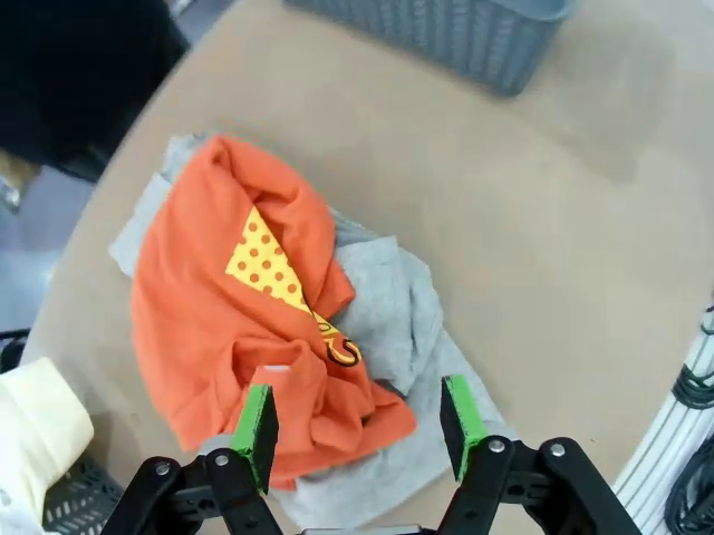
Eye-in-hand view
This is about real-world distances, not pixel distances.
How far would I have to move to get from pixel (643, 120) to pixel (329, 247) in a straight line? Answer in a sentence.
Pixel (643, 120) and pixel (329, 247) sit about 0.328 metres from each other.
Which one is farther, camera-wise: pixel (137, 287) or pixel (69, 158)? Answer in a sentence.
Of the two, pixel (137, 287) and pixel (69, 158), the farther is pixel (69, 158).
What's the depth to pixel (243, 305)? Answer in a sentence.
In this image, the depth of pixel (243, 305) is roughly 0.269 metres.
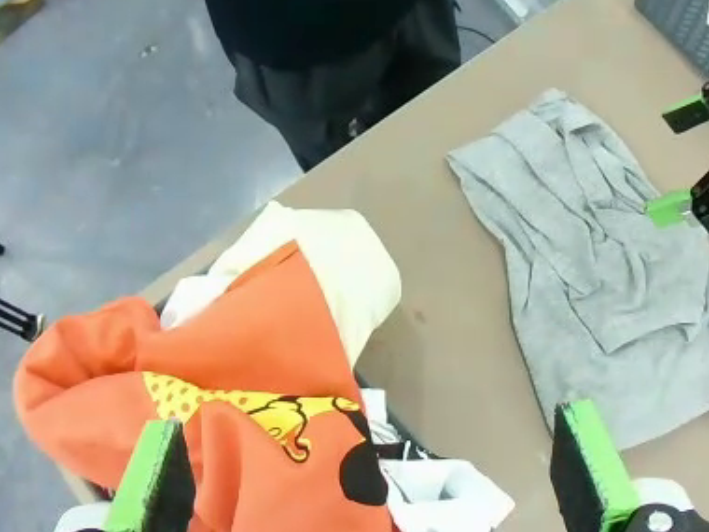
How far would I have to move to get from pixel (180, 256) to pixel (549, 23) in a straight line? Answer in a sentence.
Pixel (180, 256) and pixel (549, 23) sit about 1.118 metres from each other.
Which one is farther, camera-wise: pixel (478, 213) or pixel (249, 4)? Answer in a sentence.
Of the two, pixel (478, 213) and pixel (249, 4), the farther is pixel (249, 4).
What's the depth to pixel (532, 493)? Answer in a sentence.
In this image, the depth of pixel (532, 493) is roughly 0.576 metres.
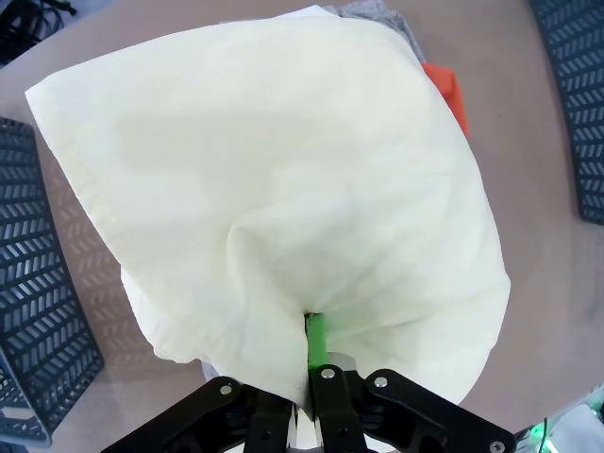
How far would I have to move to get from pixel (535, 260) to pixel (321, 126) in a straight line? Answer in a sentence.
Pixel (535, 260) and pixel (321, 126) sit about 0.295 metres from each other.
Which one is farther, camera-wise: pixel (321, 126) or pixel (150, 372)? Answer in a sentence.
Of the two, pixel (321, 126) and pixel (150, 372), the farther is pixel (150, 372).
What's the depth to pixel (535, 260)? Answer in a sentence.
In this image, the depth of pixel (535, 260) is roughly 0.288 metres.
